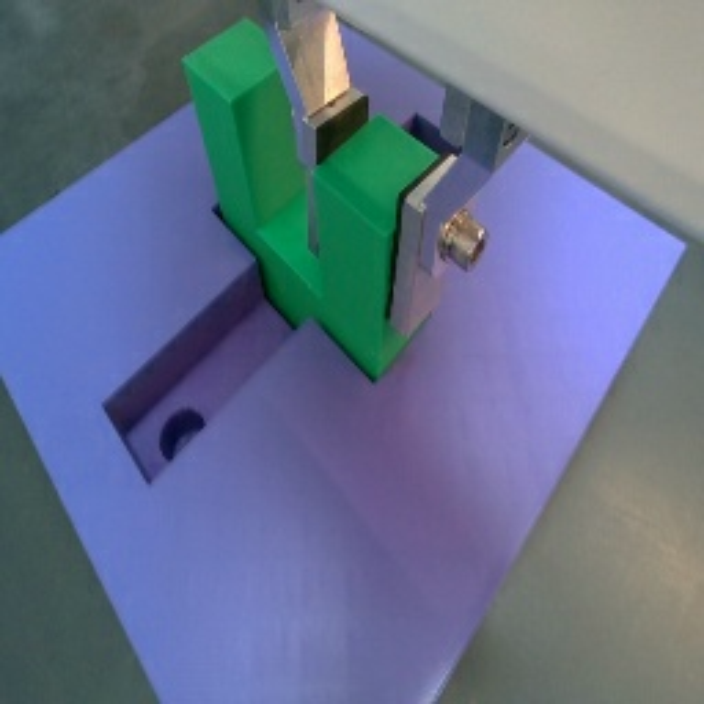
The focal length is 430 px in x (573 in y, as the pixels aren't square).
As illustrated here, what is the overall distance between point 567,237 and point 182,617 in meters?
0.19

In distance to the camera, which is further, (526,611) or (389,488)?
(526,611)

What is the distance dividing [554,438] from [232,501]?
0.363 feet

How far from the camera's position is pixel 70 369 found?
6.55 inches

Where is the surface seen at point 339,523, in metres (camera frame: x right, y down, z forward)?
(-0.001, 0.041, 0.138)

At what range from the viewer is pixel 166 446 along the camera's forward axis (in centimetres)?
17.9

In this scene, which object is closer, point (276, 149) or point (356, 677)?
point (356, 677)

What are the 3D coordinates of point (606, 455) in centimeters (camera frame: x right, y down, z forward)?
(12.4, 3.5, 20.1)

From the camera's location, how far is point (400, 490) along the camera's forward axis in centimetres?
14.2

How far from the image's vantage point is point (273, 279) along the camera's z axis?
0.19m

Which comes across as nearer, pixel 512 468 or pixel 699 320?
pixel 512 468

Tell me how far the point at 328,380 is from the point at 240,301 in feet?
0.18

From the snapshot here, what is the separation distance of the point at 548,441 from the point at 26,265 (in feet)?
0.73

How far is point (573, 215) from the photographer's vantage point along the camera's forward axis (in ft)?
0.63

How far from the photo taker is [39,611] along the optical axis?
0.589 ft

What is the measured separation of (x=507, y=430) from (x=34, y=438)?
16.9 centimetres

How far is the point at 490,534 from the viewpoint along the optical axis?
0.14 metres

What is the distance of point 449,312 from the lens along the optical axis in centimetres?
17.2

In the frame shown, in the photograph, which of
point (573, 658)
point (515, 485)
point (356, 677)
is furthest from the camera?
point (573, 658)

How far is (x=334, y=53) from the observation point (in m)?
0.13

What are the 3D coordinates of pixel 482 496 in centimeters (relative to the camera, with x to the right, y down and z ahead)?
(4.5, 3.5, 14.0)

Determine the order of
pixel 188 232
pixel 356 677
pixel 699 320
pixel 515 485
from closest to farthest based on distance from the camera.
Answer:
pixel 356 677 → pixel 515 485 → pixel 188 232 → pixel 699 320

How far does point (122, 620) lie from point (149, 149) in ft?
0.56
